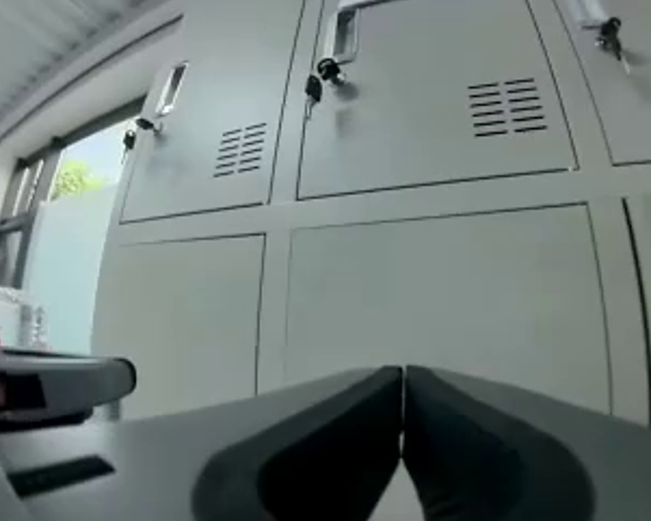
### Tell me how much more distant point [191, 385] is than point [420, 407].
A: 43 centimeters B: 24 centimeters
B

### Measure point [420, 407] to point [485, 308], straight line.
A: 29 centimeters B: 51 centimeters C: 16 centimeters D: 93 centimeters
C

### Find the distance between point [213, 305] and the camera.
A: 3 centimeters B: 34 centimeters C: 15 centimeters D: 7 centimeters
B

